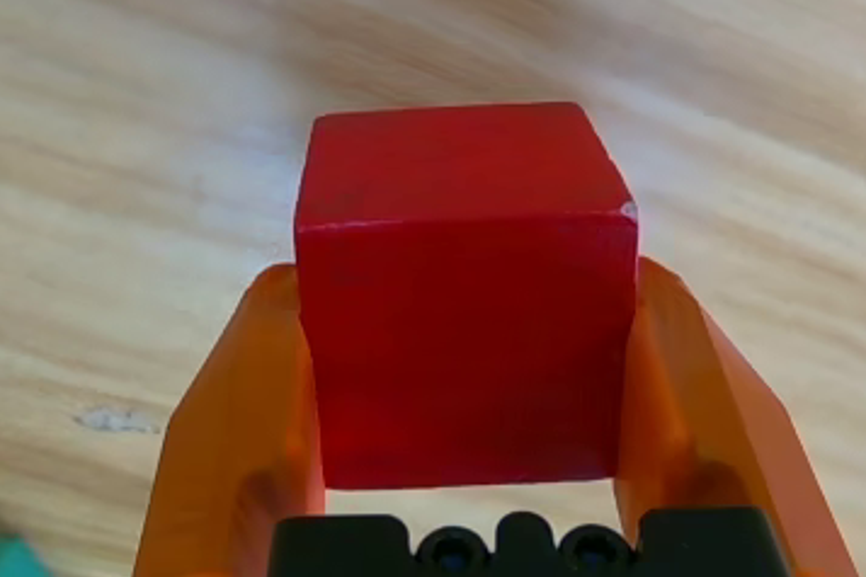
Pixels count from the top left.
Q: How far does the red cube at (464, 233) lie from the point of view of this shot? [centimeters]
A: Roughly 10.8 centimeters from the viewpoint.
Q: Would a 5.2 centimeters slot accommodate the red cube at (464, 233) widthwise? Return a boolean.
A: True
